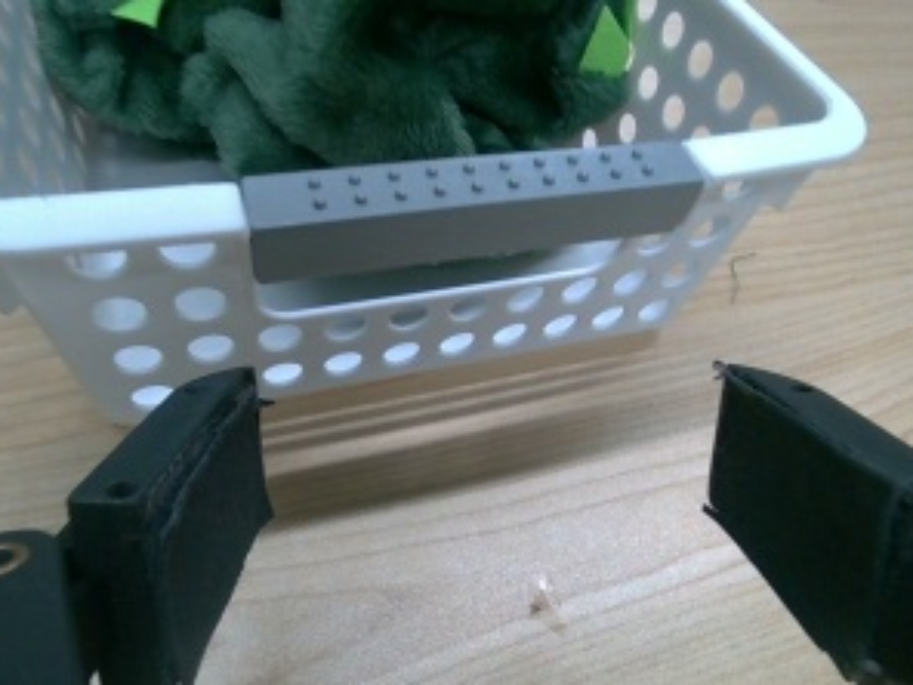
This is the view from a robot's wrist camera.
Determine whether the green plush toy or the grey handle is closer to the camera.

the grey handle

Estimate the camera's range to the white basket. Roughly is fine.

9 centimeters

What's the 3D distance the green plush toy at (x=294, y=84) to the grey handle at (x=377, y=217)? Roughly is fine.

5 centimeters

